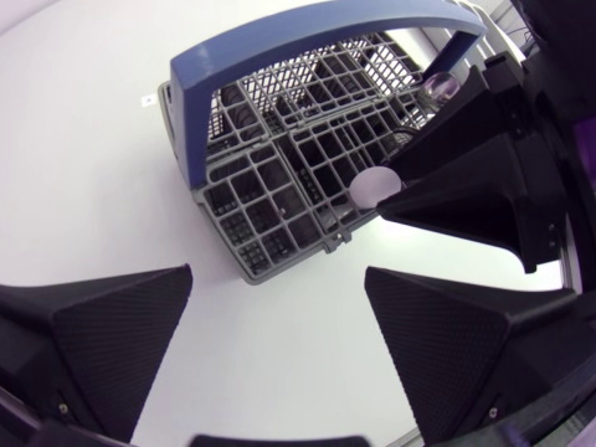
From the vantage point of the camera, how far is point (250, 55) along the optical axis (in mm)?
75

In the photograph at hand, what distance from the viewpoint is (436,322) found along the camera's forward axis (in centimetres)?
6.2

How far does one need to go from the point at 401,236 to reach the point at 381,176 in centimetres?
18.1

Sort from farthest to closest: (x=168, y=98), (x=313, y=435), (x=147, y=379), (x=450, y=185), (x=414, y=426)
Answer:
(x=414, y=426), (x=313, y=435), (x=168, y=98), (x=450, y=185), (x=147, y=379)

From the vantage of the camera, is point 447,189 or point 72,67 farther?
point 72,67

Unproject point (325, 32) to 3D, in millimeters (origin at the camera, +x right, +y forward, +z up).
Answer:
(11, 79, 64)

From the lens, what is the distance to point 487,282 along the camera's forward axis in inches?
13.13

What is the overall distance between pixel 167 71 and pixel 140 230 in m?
0.201

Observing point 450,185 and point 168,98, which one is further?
point 168,98

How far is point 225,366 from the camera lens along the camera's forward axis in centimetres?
24.6

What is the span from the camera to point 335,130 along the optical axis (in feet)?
0.597

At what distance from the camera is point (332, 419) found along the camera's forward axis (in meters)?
0.257

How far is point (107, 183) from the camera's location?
0.249 m

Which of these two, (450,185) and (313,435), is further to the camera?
(313,435)

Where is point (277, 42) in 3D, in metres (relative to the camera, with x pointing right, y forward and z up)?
(-0.006, 0.076, 0.057)

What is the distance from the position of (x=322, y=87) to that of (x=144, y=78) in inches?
9.48

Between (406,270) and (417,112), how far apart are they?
18.0 cm

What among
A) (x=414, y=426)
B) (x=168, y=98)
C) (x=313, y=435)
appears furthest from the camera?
(x=414, y=426)

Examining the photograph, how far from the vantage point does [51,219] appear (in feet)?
0.739

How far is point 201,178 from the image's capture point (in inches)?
5.67

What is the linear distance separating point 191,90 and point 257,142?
0.091 metres

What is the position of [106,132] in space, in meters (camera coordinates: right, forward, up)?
(-0.220, 0.257, 0.102)

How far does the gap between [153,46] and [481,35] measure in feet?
1.241
